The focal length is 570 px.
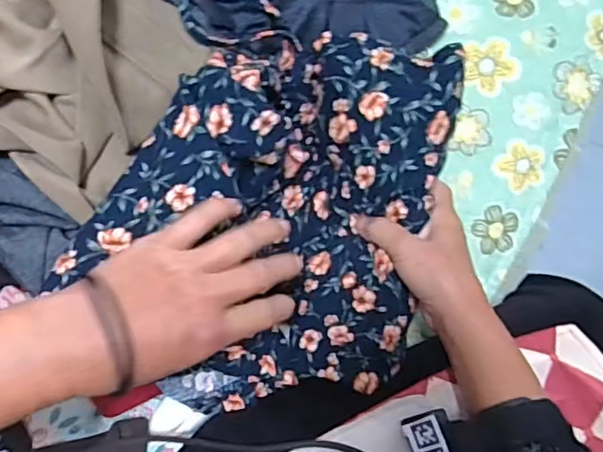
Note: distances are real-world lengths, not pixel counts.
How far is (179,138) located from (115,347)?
5.85 inches

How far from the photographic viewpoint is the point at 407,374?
0.473 meters

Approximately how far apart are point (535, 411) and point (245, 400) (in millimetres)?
199

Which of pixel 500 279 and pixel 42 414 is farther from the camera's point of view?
pixel 500 279

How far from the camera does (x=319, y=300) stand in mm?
427

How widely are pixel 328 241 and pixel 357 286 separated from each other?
46mm

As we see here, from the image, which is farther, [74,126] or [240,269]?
[74,126]

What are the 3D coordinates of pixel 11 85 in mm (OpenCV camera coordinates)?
(-193, -93, 368)

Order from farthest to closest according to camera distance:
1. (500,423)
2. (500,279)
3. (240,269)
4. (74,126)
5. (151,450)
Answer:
(500,279) > (151,450) > (74,126) > (500,423) > (240,269)

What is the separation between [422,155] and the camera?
0.423 meters

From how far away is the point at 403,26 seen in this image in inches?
20.11

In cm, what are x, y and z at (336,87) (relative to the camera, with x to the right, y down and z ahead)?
(2.5, -10.3, 43.2)

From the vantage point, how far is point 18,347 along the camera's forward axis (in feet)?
0.774

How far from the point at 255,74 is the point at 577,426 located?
343mm

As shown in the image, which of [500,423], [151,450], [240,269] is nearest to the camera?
[240,269]

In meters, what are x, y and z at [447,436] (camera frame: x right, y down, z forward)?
(0.093, 0.135, 0.365)

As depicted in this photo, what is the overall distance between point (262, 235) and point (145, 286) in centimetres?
7.3

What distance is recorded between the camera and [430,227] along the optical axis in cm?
43.4

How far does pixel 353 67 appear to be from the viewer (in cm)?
42.4

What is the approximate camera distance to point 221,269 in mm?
304

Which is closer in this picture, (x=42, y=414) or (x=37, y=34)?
(x=37, y=34)

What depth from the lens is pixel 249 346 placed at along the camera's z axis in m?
0.406

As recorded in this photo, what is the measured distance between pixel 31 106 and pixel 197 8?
0.141 m
